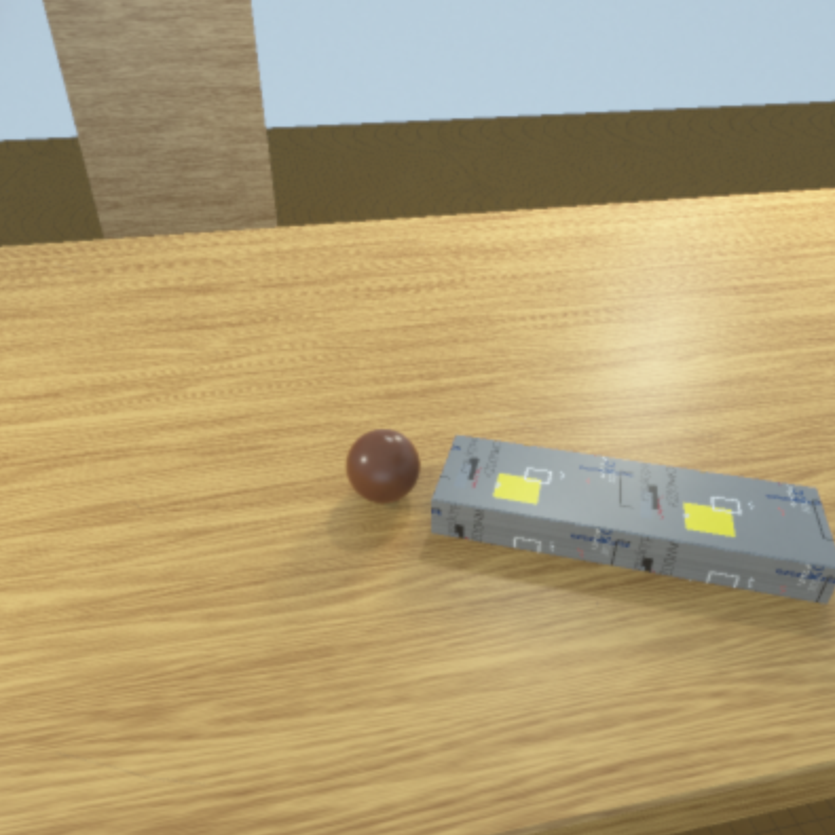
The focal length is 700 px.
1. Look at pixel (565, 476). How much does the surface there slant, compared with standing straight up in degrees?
about 90 degrees
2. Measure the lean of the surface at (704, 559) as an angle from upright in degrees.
about 0 degrees
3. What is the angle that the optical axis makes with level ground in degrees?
about 34 degrees
